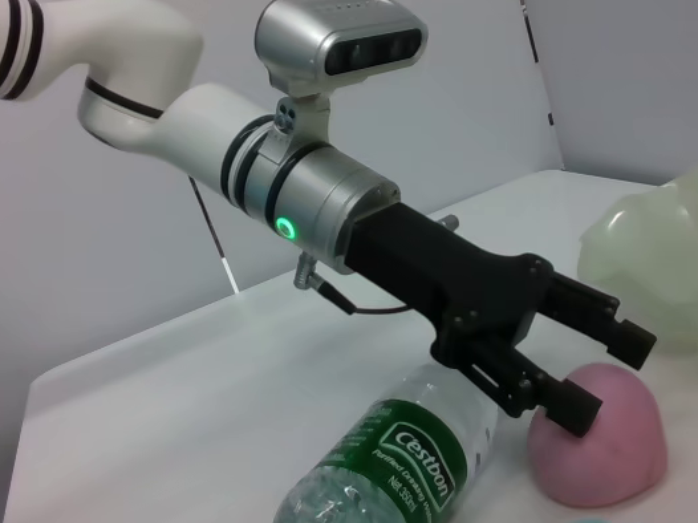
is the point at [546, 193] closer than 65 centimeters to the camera No
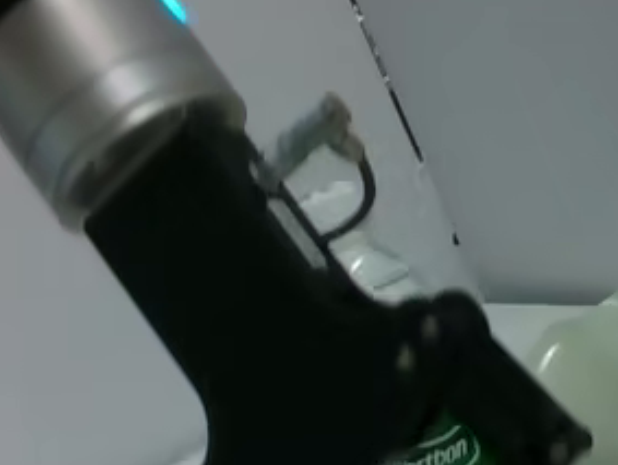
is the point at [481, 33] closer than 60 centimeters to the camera No
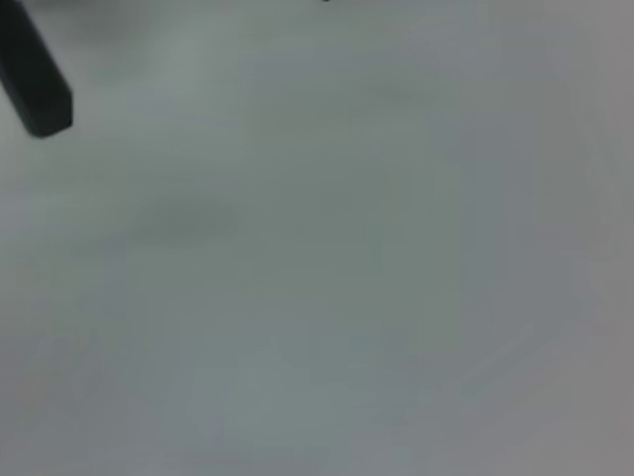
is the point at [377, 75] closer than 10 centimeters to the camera No
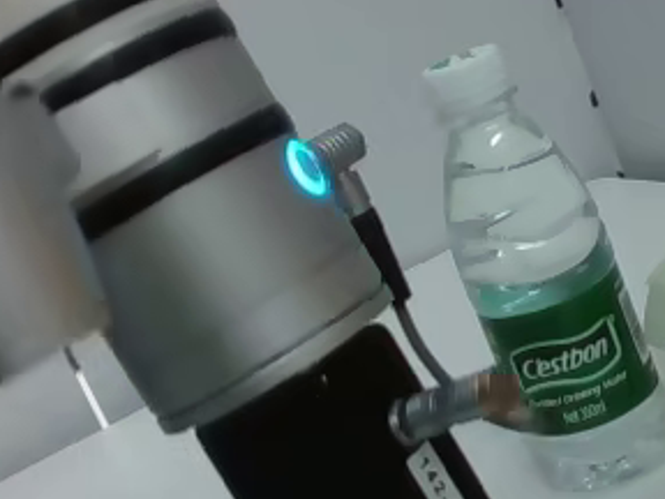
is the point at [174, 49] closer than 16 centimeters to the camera No
